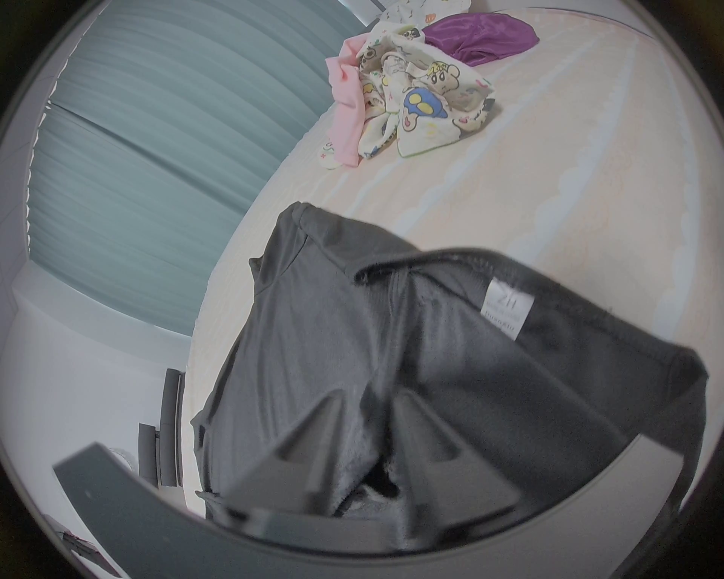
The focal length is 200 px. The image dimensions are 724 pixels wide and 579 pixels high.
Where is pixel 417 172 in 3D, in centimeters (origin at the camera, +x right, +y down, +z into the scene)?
(4.9, -10.2, 15.0)

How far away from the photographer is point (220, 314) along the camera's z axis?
46.2 centimetres

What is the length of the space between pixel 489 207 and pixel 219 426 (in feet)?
1.396

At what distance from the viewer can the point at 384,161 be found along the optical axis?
0.191m

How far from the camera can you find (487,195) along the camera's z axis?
3.98 inches

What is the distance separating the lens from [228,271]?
61.7 cm

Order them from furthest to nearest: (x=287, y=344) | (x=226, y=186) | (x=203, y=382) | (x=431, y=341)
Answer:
(x=226, y=186), (x=203, y=382), (x=287, y=344), (x=431, y=341)

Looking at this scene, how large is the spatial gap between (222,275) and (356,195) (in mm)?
785

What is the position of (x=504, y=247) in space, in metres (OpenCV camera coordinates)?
(0.074, -0.022, 0.086)

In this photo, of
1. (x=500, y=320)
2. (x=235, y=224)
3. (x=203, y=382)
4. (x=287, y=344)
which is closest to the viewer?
(x=500, y=320)

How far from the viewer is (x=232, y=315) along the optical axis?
1.196ft

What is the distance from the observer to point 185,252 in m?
1.338

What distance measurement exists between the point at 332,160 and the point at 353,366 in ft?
0.954

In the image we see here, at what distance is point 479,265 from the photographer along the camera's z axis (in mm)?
81

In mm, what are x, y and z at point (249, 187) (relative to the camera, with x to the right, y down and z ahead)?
(-824, -751, 1209)

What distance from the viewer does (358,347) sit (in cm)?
11.8

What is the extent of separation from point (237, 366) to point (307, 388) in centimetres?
17.5

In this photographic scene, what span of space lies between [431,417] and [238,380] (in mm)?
261

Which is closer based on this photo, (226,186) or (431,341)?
(431,341)

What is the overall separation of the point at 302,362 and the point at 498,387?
0.136 m

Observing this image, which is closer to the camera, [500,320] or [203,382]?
[500,320]

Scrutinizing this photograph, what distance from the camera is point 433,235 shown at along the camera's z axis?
0.118 m

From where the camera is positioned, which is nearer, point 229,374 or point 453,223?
point 453,223
